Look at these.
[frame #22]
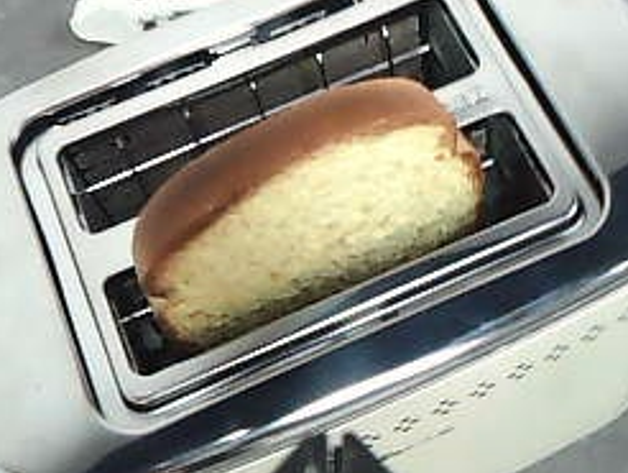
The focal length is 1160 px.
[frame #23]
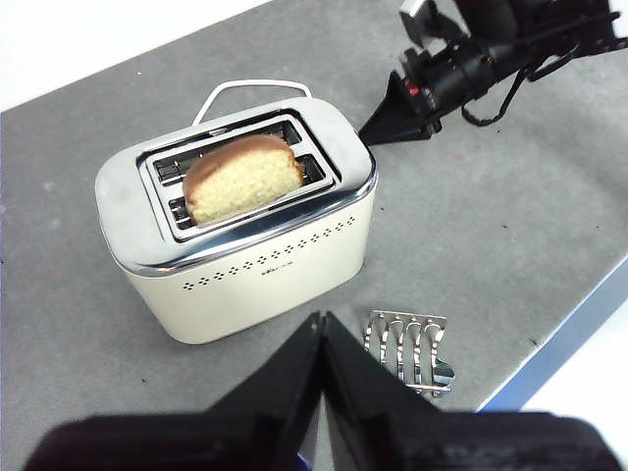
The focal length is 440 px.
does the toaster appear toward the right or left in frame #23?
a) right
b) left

b)

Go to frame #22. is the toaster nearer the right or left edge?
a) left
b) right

b)

